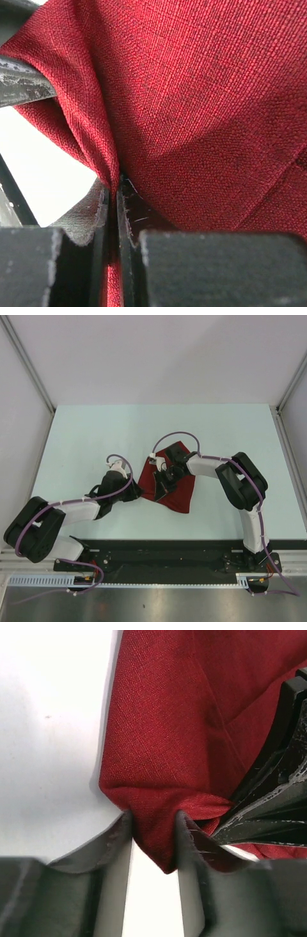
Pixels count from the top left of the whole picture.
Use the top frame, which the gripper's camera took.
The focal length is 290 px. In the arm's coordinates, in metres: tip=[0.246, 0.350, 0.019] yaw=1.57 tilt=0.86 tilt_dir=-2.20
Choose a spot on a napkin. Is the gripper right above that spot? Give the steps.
Napkin: pixel (222, 91)
Where the gripper would land: (114, 175)
Error right in the image ~ 0.053 m
Error up in the image ~ 0.054 m
Image right, in the arm's axes = (cos(yaw), sin(yaw)) = (cos(1.57), sin(1.57)) = (0.001, 1.000)
Image up, in the arm's axes = (-sin(yaw), cos(yaw)) = (-1.000, 0.001)
Move = error right * image right + error up * image up = 0.053 * (0.001, 1.000) + 0.054 * (-1.000, 0.001) = (-0.054, 0.053) m
Goal = tip + move = (0.246, 0.350) + (-0.054, 0.053) = (0.192, 0.403) m
Length of the move = sqrt((-0.054)**2 + 0.053**2) = 0.076 m
Lined up (within 0.02 m)? 0.076 >= 0.02, so no
